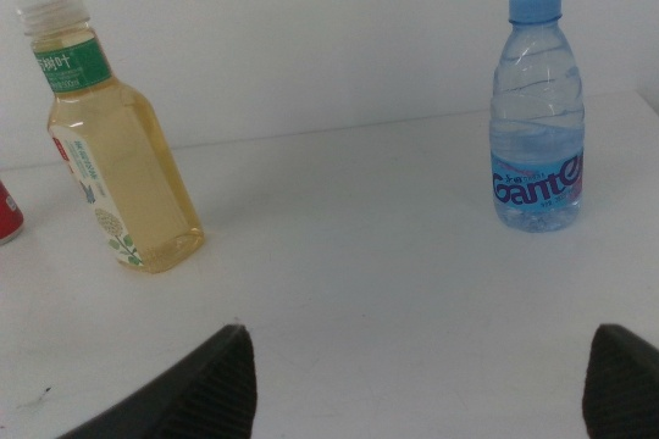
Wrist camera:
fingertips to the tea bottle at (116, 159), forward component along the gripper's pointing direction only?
Roughly 10.7 inches.

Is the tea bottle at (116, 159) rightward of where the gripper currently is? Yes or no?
no

